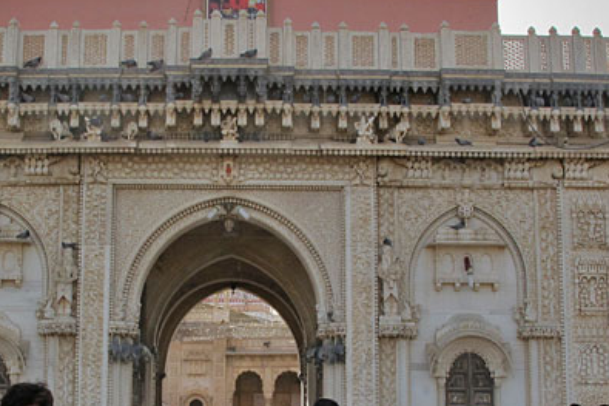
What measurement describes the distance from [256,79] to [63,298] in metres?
4.03

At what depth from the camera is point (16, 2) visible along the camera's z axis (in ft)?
49.6

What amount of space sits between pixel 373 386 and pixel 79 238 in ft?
14.9

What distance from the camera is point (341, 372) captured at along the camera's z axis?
490 inches

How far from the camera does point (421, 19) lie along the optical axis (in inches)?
614

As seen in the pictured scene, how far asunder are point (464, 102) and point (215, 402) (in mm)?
21952

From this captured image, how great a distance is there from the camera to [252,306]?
3804 centimetres

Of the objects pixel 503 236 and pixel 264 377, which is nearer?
pixel 503 236

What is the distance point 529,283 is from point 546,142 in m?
2.04

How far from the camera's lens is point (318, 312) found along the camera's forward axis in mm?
12738

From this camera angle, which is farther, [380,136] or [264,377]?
[264,377]

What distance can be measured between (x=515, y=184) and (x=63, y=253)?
644cm

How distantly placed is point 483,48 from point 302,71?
2.64 m

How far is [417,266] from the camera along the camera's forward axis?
12.9 m

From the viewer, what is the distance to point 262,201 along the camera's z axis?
12.9 metres

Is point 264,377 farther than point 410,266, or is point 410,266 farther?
point 264,377

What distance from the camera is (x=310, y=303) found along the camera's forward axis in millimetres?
15054

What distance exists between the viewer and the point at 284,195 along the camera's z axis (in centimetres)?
1298

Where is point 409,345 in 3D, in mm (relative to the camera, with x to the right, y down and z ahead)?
(1448, 1962, 12522)

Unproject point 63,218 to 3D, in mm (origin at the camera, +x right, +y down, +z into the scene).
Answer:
(-3376, 214, 12622)

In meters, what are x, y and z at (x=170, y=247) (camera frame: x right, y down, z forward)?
(-2.19, 0.73, 14.76)
